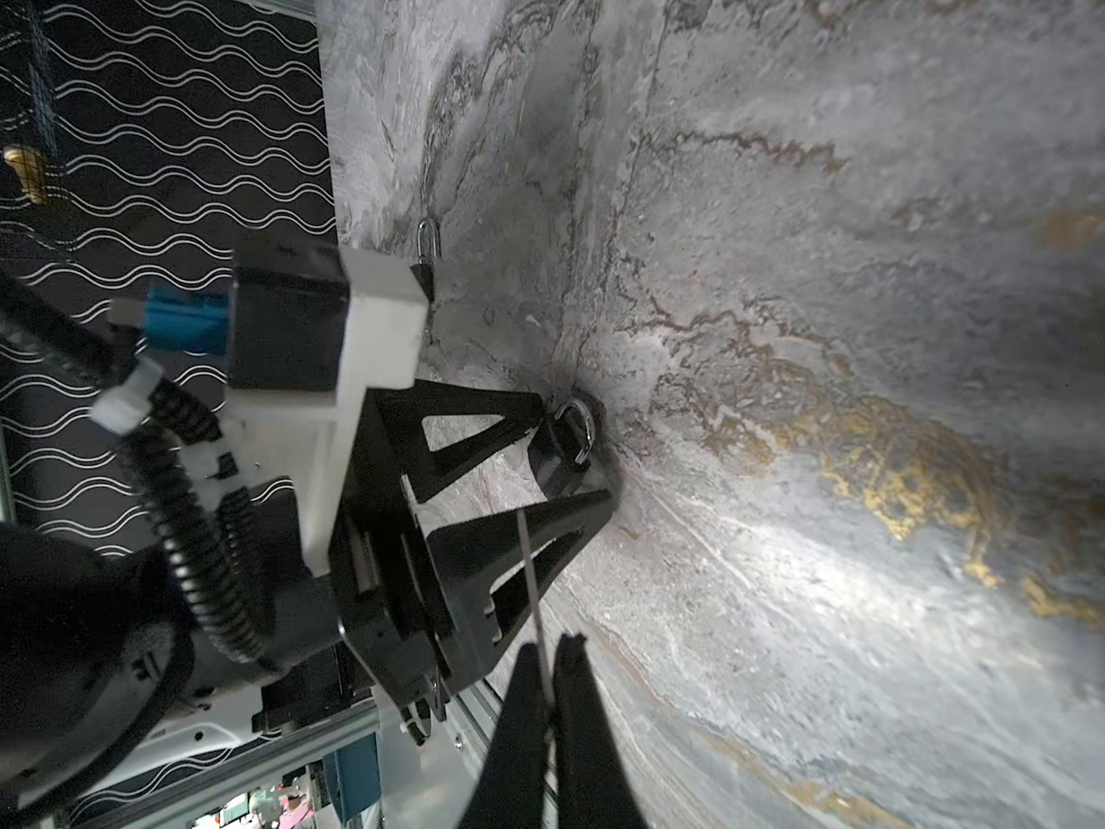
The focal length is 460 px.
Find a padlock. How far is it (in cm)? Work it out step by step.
Position in the image: (567, 433)
Opposite edges: (541, 488), (586, 405)
Apparent size = √((586 - 541)² + (488 - 405)²) = 94 px
True size ≈ 4.3 cm
Depth = focal length · true size / apparent size = 460 · 4.3 / 94 = 21.0 cm
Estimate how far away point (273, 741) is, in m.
0.67
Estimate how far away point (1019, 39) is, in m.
0.09
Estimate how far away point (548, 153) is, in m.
0.21
